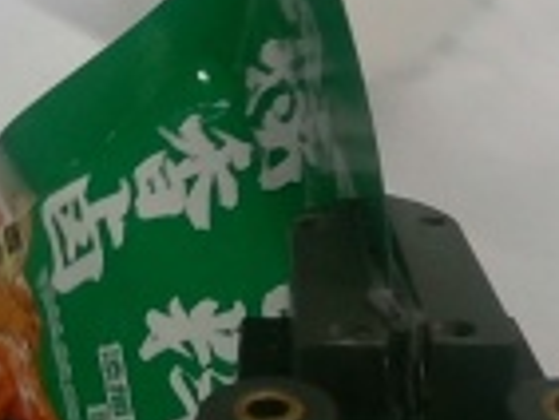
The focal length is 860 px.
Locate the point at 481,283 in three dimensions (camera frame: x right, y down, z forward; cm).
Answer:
(2.1, 0.8, 9.0)

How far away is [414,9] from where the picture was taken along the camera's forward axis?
257mm

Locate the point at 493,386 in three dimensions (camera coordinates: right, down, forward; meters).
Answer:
(0.019, 0.016, 0.078)

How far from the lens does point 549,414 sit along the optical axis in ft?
0.230

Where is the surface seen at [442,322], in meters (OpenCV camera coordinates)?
(0.015, 0.011, 0.081)

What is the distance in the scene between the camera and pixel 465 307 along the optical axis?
0.084m

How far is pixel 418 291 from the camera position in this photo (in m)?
0.087

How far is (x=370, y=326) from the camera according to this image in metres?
0.083

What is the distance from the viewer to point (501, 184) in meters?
0.262

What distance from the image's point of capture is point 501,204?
25.8 centimetres

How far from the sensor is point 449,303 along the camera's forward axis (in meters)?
0.085

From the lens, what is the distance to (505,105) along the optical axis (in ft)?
0.911
